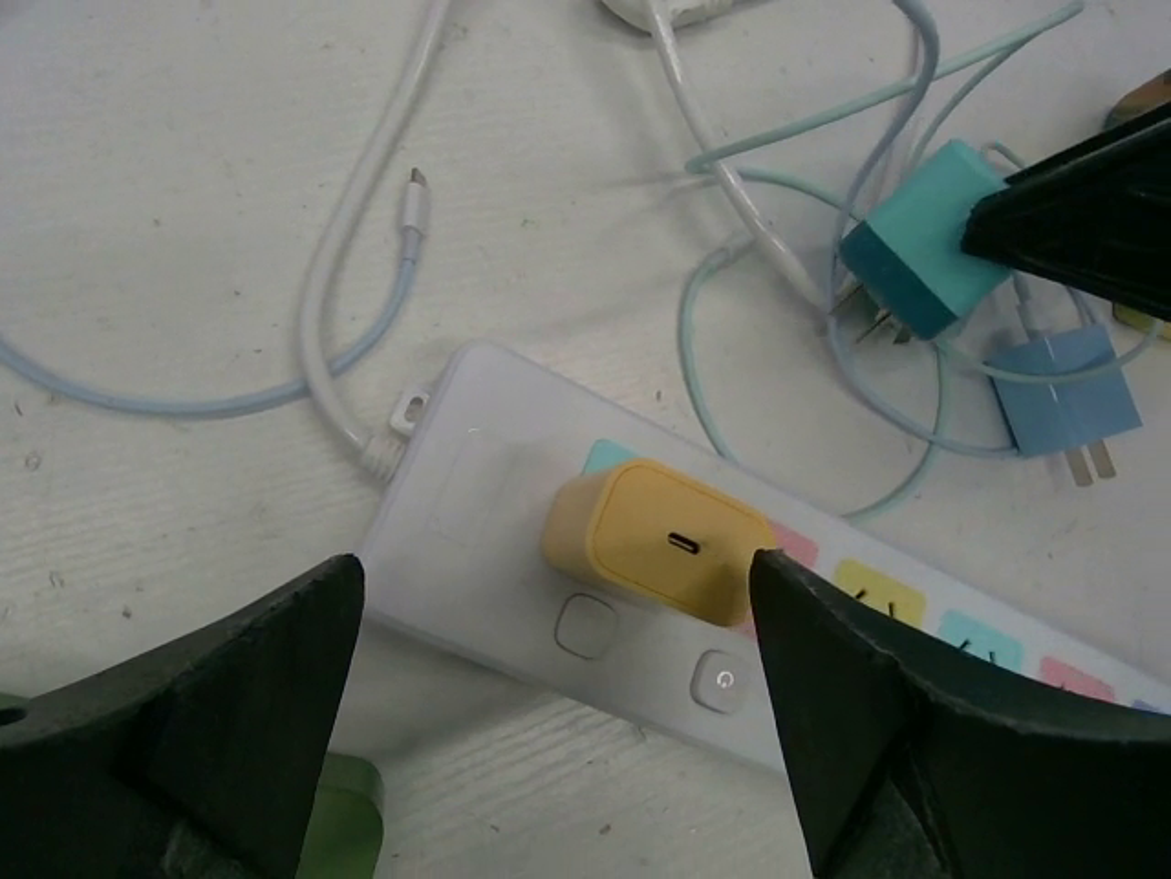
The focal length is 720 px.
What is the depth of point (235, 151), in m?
0.205
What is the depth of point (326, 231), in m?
0.210
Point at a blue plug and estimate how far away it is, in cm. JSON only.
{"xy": [1062, 392], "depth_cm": 25.6}
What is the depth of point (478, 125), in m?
0.230
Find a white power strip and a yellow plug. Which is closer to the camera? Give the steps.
White power strip: pixel (478, 458), depth: about 18.4 cm
Yellow plug: pixel (657, 535), depth: about 15.2 cm
Compare the depths: 15.2 < 18.4
Closer to the camera: yellow plug
